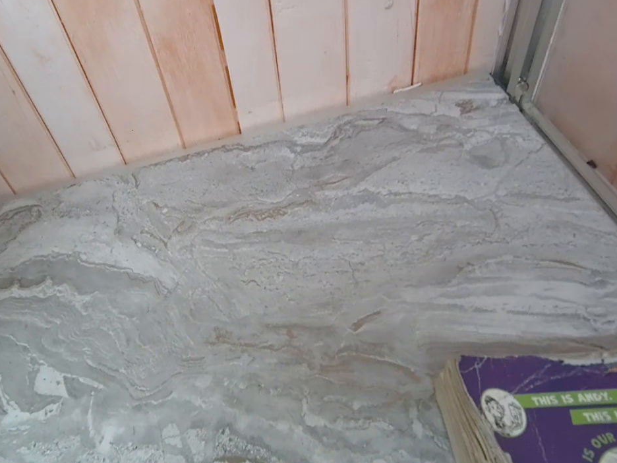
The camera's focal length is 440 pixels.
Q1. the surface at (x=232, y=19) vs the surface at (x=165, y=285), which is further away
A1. the surface at (x=232, y=19)

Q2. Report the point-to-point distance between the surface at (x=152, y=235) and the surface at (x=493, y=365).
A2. 277 millimeters

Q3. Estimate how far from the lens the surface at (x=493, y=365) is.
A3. 259 millimeters

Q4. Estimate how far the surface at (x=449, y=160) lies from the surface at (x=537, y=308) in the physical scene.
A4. 140 millimeters

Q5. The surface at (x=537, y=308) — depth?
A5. 314 millimeters

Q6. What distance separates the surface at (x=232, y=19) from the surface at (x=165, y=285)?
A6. 242 millimeters

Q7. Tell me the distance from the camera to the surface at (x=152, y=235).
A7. 383 millimeters

